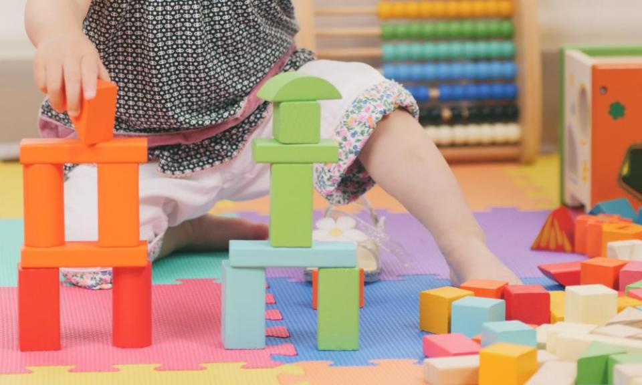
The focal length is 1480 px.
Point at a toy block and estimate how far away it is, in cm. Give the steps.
Location: (84, 255)
Endpoints: (21, 257), (146, 255)
Span in pixels = √((146 - 21)² + (257 - 255)²) = 125 px
Actual span ≈ 8.9 cm
Depth = focal length × actual span / span in pixels = 1480 × 8.9 / 125 = 105.4 cm
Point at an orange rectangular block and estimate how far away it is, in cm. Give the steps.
Location: (83, 151)
Endpoints: (20, 151), (146, 150)
Span in pixels = √((146 - 20)² + (151 - 150)²) = 126 px
Actual span ≈ 8.9 cm
Depth = focal length × actual span / span in pixels = 1480 × 8.9 / 126 = 104.5 cm
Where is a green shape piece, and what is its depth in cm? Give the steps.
Location: (294, 152)
Endpoints: (252, 151), (338, 152)
Span in pixels = √((338 - 252)² + (152 - 151)²) = 86 px
Actual span ≈ 6.1 cm
Depth = focal length × actual span / span in pixels = 1480 × 6.1 / 86 = 105.0 cm
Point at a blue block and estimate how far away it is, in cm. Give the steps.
Location: (292, 254)
Endpoints: (229, 254), (355, 255)
Span in pixels = √((355 - 229)² + (255 - 254)²) = 126 px
Actual span ≈ 9.0 cm
Depth = focal length × actual span / span in pixels = 1480 × 9.0 / 126 = 105.7 cm
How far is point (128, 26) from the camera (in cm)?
129.2
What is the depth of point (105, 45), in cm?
130.4
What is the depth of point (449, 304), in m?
1.111
